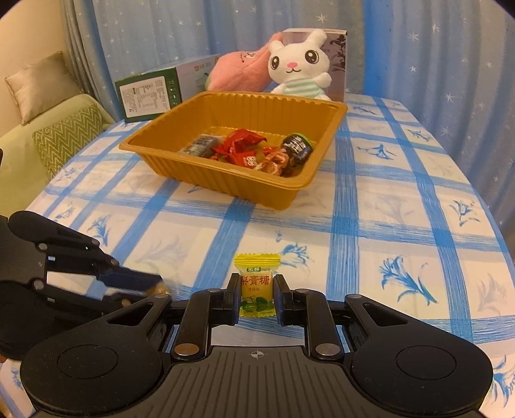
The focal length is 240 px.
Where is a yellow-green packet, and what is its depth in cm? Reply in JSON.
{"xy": [256, 269], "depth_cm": 14.3}
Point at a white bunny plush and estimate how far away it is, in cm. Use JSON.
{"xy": [299, 67], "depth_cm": 36.8}
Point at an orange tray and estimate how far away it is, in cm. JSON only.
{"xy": [274, 116], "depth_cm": 36.7}
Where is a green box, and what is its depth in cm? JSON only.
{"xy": [147, 95], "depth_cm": 48.6}
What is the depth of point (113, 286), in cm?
16.6
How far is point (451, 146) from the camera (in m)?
0.53
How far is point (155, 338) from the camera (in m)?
0.07
